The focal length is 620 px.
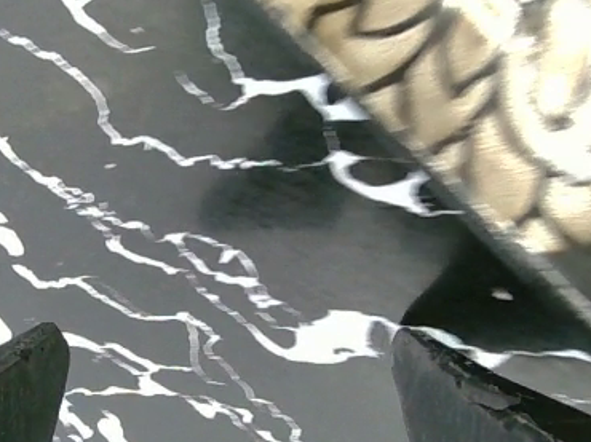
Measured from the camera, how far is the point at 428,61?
122 mm

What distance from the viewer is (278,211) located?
0.496 ft

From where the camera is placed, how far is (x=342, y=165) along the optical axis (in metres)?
0.140

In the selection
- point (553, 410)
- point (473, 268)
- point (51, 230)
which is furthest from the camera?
point (51, 230)

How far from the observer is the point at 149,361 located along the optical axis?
0.192 m

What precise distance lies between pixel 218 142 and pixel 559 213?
0.076 meters

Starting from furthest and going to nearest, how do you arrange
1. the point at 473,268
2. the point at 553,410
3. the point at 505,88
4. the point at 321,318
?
1. the point at 321,318
2. the point at 473,268
3. the point at 505,88
4. the point at 553,410

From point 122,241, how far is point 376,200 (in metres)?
0.076

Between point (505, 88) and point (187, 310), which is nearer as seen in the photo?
point (505, 88)

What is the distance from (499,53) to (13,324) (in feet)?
0.583

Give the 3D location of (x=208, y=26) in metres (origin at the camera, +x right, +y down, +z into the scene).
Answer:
(-0.019, -0.043, 0.138)

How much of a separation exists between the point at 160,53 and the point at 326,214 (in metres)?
0.054

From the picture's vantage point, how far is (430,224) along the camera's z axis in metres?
0.139

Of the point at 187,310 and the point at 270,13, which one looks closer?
the point at 270,13

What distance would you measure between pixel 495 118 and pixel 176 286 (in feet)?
0.314

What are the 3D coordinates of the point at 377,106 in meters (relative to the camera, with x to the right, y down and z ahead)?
(0.016, -0.023, 0.130)

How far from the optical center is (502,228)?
5.18 inches

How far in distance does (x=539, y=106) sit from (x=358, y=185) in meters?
0.040

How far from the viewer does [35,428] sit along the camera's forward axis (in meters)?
0.121

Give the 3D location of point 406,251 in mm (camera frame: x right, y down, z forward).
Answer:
(25, 7, 143)

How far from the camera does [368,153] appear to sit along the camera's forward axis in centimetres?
13.7

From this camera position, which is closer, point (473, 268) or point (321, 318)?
point (473, 268)

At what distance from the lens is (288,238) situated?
154 mm
